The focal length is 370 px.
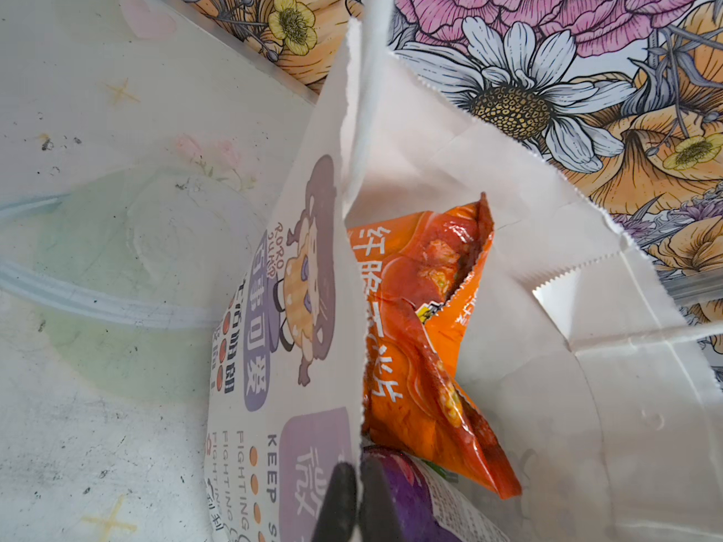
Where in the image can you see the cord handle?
[372, 39]

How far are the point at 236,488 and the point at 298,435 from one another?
0.095 metres

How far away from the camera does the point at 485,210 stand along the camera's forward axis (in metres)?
0.167

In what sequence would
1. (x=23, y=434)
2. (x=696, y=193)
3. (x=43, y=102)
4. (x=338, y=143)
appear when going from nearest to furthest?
(x=338, y=143), (x=23, y=434), (x=43, y=102), (x=696, y=193)

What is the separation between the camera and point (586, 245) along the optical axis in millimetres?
181

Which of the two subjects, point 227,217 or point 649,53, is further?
point 649,53

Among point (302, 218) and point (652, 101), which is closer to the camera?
point (302, 218)

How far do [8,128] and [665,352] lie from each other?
1.471 ft

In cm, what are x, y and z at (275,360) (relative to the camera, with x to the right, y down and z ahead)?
(-3.4, 3.3, 14.7)

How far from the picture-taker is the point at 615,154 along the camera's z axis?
522mm

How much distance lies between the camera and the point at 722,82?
423mm

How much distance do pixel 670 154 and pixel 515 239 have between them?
0.481 meters

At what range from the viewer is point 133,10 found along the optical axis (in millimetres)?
369

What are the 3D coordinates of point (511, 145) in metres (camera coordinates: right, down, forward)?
(0.070, -0.055, 0.174)

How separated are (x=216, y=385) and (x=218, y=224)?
158mm

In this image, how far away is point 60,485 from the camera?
0.777 ft

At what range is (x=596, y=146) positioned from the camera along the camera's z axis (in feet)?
1.690

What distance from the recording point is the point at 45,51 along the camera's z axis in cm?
31.2
